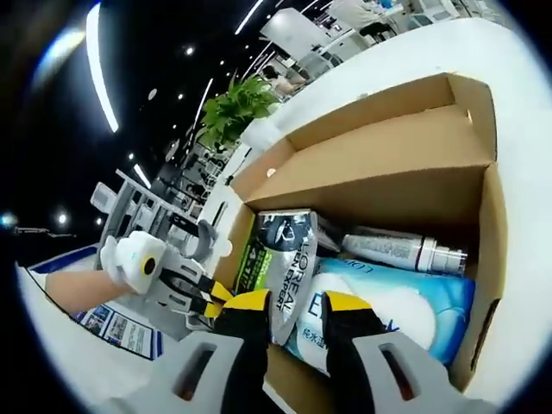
1. Give an estimate of the distance between the surface at (437, 159) and the surface at (310, 267).
A) 119 mm B) 58 mm C) 29 mm
A
2. Please give distance of the surface at (323, 198) from the surface at (444, 225).
A) 34 mm B) 106 mm C) 60 mm D) 19 mm
B
3. Identify whichever of the surface at (444, 225) and the surface at (376, 144) lies farther from the camera.
A) the surface at (376, 144) B) the surface at (444, 225)
A
4. For this photo, is the surface at (323, 198) or the surface at (437, 159) closer to the camera?
A) the surface at (323, 198) B) the surface at (437, 159)
B
5. camera to the surface at (416, 97) distance pls
A) 147 mm B) 73 mm C) 593 mm D) 295 mm
A
6. What's the camera's distance to the surface at (421, 154)?
A) 38 mm B) 24 mm C) 59 mm D) 93 mm
D
